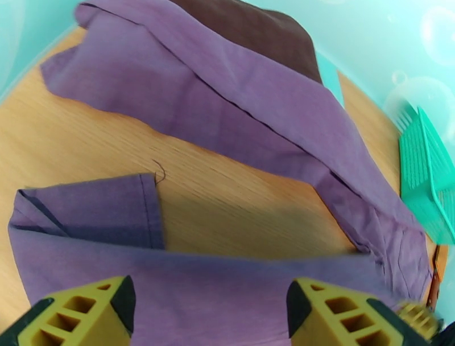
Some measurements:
Operator: Looking down from my wrist, is the brown cloth at pixel [269, 33] off to my left? Write 1 for yes and 0 for no.
Robot: 0
Operator: In the end effector frame, what up/down move lines me up with the brown cloth at pixel [269, 33]?
Robot: up by 13.1 centimetres
Operator: Along the gripper's pointing direction, how far is the fingertip plane from the brown cloth at pixel [269, 33]?
Robot: 29.5 centimetres
